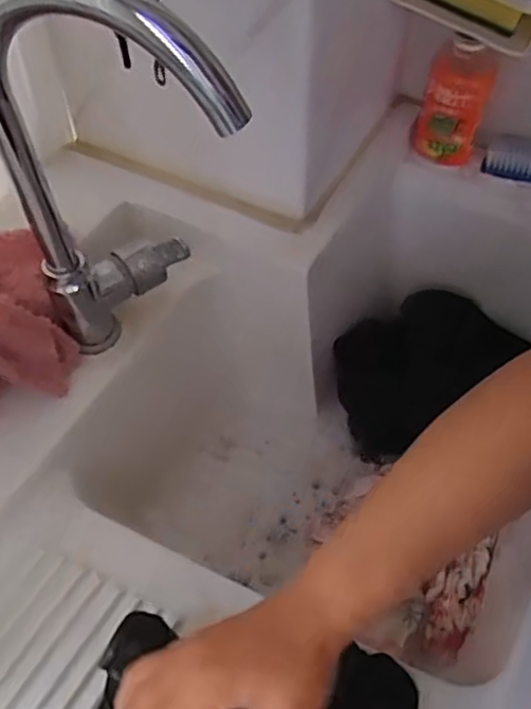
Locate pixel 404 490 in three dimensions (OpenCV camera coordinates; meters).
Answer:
(0.082, 0.080, 0.387)

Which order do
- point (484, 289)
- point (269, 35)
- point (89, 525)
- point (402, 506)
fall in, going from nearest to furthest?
point (402, 506) → point (89, 525) → point (269, 35) → point (484, 289)

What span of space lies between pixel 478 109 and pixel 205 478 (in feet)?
1.546

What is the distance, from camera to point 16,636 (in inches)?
19.63

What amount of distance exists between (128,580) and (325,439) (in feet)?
0.995

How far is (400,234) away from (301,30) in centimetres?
22.6

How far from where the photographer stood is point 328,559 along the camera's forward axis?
383mm

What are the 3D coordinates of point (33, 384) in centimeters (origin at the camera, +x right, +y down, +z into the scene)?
(-19.0, 2.6, 57.8)

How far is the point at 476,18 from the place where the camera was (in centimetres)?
57.9

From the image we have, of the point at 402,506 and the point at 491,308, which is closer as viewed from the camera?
the point at 402,506

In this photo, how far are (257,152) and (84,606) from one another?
460 mm

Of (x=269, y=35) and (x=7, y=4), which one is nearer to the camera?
(x=7, y=4)

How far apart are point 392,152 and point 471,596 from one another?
1.569 feet

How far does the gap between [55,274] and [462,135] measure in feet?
1.375

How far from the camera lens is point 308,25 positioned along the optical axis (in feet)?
1.959

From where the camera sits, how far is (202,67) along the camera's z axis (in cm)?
38.2

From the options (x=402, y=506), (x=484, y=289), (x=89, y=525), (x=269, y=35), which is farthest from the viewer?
(x=484, y=289)

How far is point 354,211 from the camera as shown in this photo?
730 mm

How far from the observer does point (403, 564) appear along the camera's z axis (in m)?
0.370

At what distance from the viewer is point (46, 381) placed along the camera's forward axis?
1.913 ft

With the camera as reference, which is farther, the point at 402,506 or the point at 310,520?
the point at 310,520

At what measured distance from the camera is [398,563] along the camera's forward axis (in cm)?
37.0

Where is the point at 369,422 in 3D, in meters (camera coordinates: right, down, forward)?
(0.110, 0.073, 0.702)
